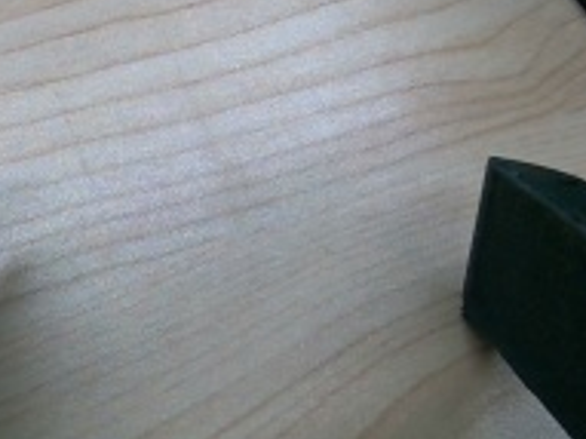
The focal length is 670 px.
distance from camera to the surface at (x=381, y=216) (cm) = 11
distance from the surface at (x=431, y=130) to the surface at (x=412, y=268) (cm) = 3
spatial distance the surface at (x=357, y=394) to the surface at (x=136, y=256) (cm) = 4
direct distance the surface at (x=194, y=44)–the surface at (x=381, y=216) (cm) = 5
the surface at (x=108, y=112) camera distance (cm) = 11
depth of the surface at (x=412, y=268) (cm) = 11
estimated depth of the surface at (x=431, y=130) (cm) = 12
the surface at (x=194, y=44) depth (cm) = 12
